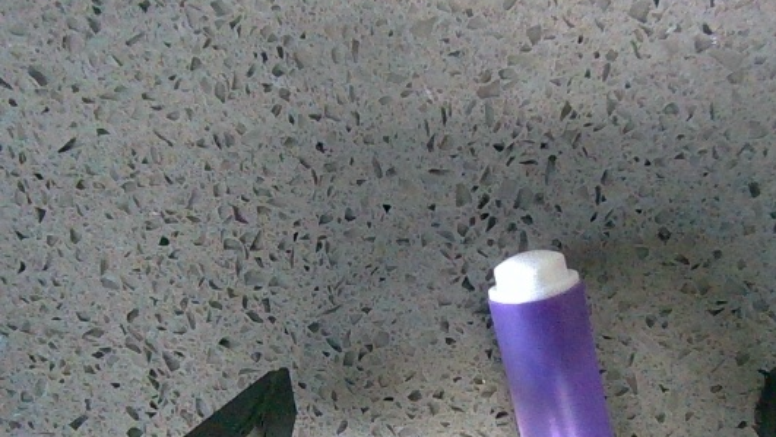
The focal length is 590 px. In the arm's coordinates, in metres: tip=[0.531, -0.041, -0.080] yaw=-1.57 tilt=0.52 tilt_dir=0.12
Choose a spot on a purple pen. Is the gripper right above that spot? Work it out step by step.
Purple pen: pixel (537, 295)
Going straight down, the gripper lands at: (518, 394)
Gap right in the picture: about 0.002 m
Gap up in the picture: about 0.018 m
Picture right, in the arm's axes = (cos(yaw), sin(yaw)) = (cos(-1.57), sin(-1.57)) = (0.001, -1.000)
Picture up, in the arm's axes = (-sin(yaw), cos(yaw)) = (1.000, 0.001)
Move = gap right * picture right + gap up * picture up = 0.002 * (0.001, -1.000) + 0.018 * (1.000, 0.001) = (0.018, -0.002) m
Target = tip + move = (0.531, -0.041) + (0.018, -0.002) = (0.549, -0.043) m
Length of the move = sqrt(0.018^2 + (-0.002)^2) = 0.018 m
Lined up (within 0.02 m)? 0.018 < 0.02, so yes
